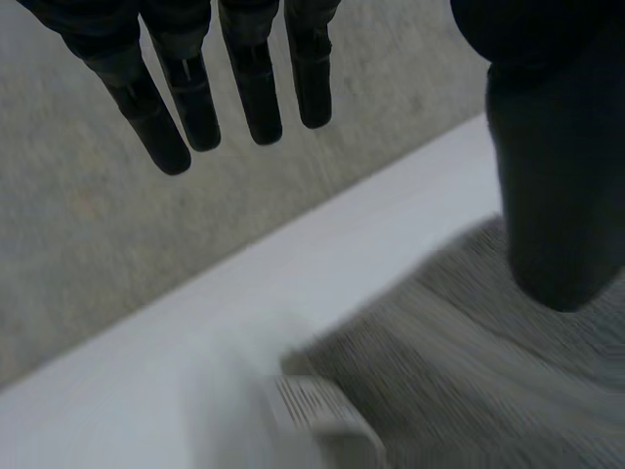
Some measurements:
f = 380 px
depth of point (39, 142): 0.437 m
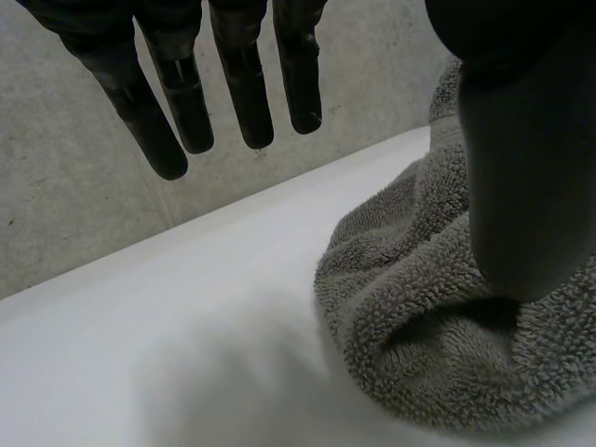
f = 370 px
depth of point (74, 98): 0.557 m
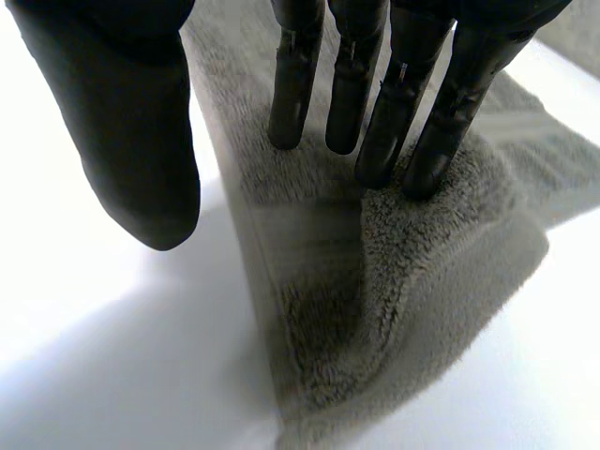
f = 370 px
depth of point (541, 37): 0.608 m
